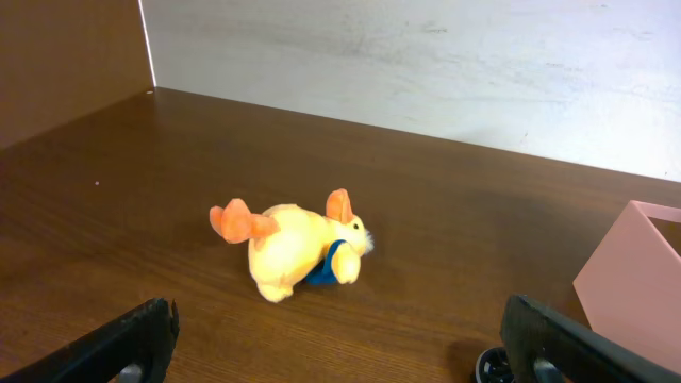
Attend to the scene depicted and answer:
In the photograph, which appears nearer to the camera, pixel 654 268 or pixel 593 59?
pixel 654 268

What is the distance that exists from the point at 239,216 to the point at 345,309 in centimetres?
12.0

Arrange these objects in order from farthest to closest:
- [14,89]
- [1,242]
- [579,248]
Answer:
[14,89], [579,248], [1,242]

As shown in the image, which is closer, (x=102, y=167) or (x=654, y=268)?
(x=654, y=268)

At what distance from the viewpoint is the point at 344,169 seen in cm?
49.0

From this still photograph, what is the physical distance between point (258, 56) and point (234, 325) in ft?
1.65

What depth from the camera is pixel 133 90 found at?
662mm

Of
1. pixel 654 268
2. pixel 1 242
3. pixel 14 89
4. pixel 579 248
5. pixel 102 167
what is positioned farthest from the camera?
pixel 14 89

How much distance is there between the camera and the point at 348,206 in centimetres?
31.7

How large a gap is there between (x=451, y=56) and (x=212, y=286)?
1.568ft

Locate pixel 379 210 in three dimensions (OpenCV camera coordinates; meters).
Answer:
(0.044, 0.021, 0.416)

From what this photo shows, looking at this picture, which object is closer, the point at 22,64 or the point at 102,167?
the point at 102,167

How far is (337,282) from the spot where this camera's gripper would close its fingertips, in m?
0.23

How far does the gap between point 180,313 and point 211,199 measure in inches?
6.27

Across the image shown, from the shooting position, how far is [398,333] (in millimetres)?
278

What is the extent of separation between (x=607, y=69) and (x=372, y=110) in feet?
1.16

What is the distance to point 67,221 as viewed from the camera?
35.2cm

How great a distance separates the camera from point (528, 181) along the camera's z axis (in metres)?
0.51

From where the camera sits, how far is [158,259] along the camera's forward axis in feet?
1.05

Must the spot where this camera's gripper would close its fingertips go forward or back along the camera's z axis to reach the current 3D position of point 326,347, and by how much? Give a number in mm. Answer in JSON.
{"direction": "forward", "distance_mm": 167}

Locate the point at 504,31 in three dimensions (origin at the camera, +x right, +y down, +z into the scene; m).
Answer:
(0.240, -0.239, 0.508)

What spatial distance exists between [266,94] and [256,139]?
0.504 ft

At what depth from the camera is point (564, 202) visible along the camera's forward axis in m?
0.47

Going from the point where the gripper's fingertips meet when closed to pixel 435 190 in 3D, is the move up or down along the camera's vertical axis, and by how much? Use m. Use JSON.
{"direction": "up", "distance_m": 0.036}

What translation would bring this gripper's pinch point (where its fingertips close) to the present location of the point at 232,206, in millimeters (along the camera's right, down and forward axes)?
(-80, -23, 157)

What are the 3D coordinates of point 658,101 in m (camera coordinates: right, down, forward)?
(0.462, -0.133, 0.501)

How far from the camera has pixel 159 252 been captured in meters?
0.33
